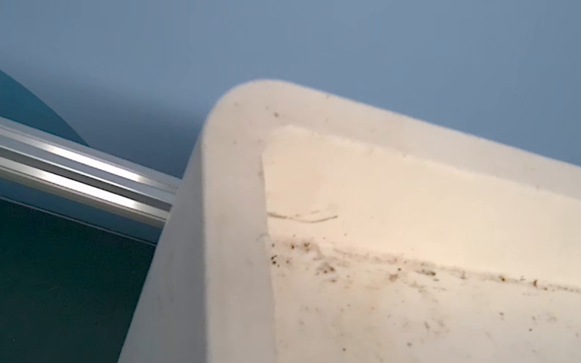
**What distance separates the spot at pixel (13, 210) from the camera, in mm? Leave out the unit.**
390

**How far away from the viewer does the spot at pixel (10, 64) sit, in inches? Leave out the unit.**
14.3

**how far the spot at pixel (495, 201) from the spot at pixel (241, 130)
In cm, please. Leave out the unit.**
7.9

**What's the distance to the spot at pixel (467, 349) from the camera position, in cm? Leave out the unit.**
14.2

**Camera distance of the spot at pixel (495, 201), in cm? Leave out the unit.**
14.6

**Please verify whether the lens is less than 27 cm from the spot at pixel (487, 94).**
no

